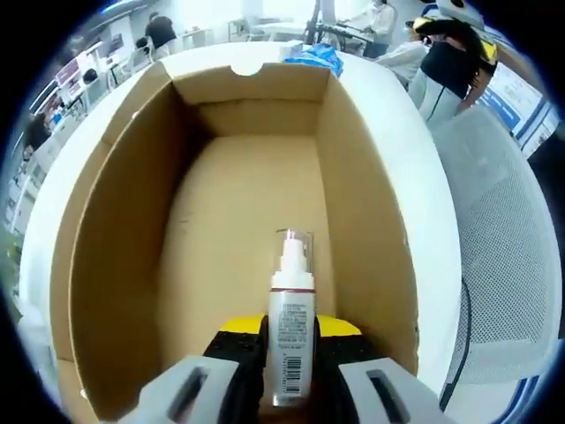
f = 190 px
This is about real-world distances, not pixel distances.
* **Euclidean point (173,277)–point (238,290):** 5.8 cm.
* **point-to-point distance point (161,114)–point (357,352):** 22.0 cm.
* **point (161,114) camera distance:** 11.3 cm.
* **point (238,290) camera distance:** 13.1 cm.
